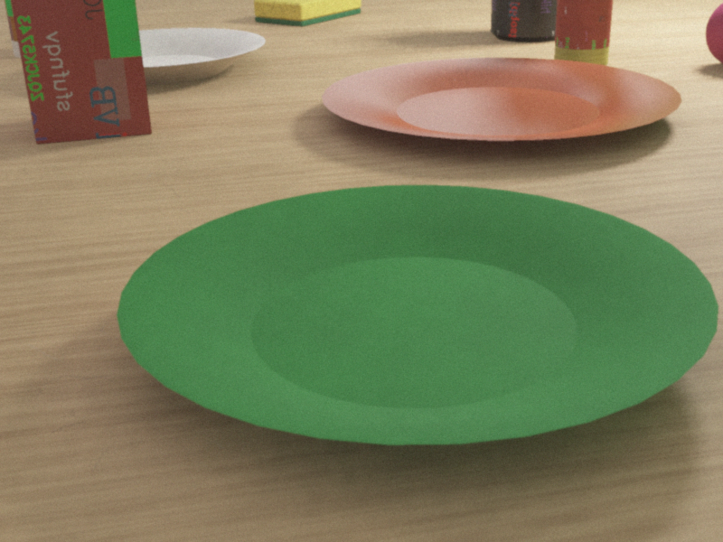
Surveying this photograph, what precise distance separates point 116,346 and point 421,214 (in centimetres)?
15.0

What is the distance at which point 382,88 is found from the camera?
659 mm

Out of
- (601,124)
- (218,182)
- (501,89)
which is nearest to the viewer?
(218,182)

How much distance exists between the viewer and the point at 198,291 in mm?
345

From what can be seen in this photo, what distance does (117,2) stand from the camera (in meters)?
0.563

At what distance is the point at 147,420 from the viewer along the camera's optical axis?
288 mm

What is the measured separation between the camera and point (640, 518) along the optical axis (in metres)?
0.239

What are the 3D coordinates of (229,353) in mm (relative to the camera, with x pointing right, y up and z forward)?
(-45, -28, 309)

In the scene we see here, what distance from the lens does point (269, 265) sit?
37.6 cm

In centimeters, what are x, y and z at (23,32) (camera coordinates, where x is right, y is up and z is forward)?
(-20.7, 14.6, 55.7)

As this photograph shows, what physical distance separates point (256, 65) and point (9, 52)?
0.271 m

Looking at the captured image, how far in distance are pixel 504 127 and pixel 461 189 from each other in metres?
0.173

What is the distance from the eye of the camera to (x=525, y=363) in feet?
1.003

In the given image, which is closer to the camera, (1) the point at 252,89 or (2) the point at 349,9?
(1) the point at 252,89

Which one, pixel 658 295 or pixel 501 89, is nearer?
pixel 658 295

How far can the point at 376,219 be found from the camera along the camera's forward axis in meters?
0.408

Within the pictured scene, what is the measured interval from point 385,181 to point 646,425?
253 millimetres
